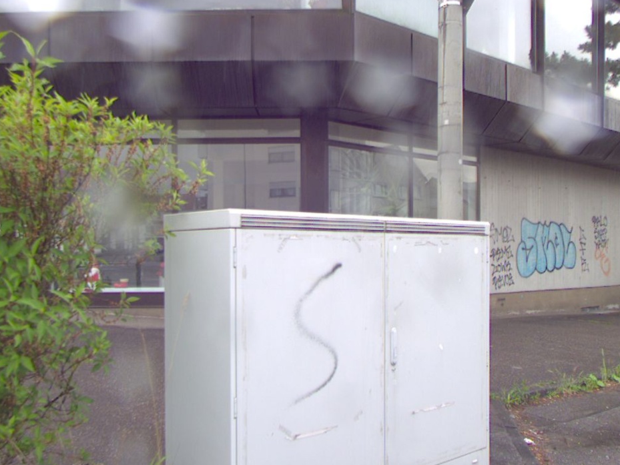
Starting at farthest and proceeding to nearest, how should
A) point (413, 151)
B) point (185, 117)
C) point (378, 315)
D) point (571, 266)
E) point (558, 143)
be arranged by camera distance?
point (571, 266) > point (413, 151) > point (558, 143) > point (185, 117) > point (378, 315)

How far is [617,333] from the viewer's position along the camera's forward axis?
37.3ft

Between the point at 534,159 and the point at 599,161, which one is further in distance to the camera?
the point at 599,161

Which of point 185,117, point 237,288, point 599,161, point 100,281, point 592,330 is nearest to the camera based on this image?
point 237,288

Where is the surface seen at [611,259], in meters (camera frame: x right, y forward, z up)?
(7.78, 17.36, -0.68)

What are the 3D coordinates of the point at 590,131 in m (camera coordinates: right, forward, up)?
(5.83, 14.09, 2.03)

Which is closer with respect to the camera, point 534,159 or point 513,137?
point 513,137

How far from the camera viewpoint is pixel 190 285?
2.76 metres

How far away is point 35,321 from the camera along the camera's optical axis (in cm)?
237

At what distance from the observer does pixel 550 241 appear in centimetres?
1527

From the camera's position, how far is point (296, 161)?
411 inches

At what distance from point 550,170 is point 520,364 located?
8301 mm

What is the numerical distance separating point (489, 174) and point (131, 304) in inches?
462

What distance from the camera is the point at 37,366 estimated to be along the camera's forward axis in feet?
22.5

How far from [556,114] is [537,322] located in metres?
3.85

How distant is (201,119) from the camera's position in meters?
12.3

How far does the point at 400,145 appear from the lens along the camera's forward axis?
12188mm

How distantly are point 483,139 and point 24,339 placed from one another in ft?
29.9

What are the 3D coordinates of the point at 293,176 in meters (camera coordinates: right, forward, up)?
(-0.27, 10.40, 0.84)

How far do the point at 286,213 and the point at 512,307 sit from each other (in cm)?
1232

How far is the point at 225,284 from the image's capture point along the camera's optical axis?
8.51 feet

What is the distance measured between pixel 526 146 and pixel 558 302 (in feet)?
12.0
